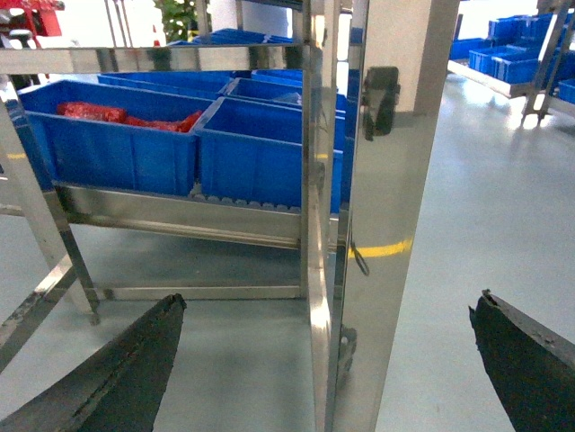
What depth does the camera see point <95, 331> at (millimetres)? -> 933 millimetres.
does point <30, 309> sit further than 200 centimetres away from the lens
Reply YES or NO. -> NO.
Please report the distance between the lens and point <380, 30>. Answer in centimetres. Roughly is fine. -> 15 centimetres.
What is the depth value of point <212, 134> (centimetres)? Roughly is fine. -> 84 centimetres.
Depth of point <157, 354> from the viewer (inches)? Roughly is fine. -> 3 inches.
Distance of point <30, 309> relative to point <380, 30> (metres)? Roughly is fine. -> 0.85 metres.
